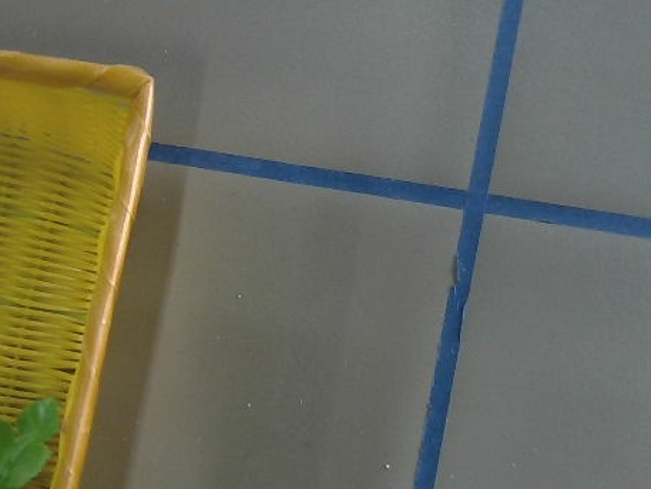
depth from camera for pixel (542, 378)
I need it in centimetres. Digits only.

32.6

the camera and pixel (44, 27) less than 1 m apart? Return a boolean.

true

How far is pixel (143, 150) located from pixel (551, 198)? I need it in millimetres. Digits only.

201

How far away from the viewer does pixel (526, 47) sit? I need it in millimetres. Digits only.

345

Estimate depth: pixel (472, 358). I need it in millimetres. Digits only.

332

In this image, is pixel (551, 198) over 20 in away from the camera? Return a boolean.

false

